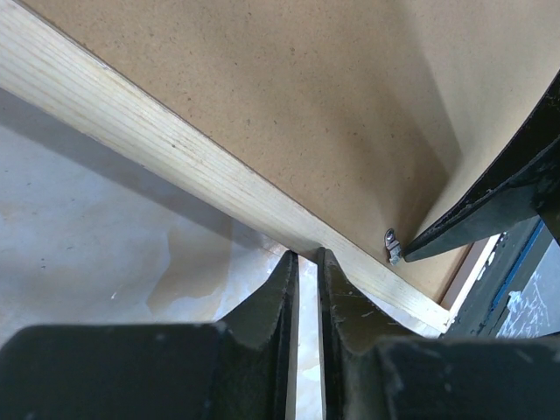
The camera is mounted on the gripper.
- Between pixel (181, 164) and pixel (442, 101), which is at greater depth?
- Pixel (442, 101).
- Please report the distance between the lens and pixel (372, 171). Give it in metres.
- 0.171 metres.
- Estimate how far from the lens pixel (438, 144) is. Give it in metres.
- 0.195 metres.
